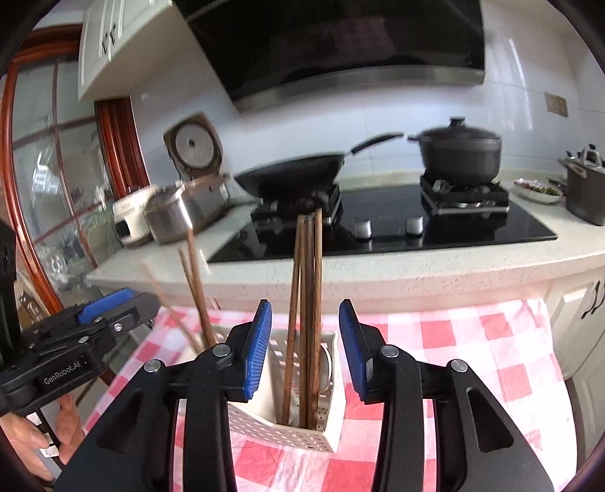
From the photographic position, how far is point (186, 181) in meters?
0.99

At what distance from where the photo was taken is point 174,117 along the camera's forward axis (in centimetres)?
87.2

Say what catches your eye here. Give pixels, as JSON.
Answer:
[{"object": "white perforated utensil holder", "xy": [287, 424]}]

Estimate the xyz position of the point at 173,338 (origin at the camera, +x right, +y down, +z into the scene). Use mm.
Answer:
(-288, 196, 432)

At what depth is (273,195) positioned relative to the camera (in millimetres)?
569

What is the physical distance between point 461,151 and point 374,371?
1.668 ft

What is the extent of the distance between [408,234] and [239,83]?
70.7cm

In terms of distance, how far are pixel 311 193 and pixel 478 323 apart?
0.46 meters

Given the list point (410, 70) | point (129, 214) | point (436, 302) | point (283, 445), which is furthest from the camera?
point (129, 214)

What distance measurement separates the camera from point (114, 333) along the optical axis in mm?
104

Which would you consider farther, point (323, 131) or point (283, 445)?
point (323, 131)

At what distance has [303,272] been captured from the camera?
189 millimetres

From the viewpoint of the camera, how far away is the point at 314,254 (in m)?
0.19

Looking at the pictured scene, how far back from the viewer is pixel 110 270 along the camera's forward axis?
677 mm

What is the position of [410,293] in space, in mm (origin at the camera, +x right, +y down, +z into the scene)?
(163, 67, 328)

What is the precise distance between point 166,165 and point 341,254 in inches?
43.19

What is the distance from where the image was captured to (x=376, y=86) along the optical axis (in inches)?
25.54

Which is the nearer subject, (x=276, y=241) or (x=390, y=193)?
(x=276, y=241)
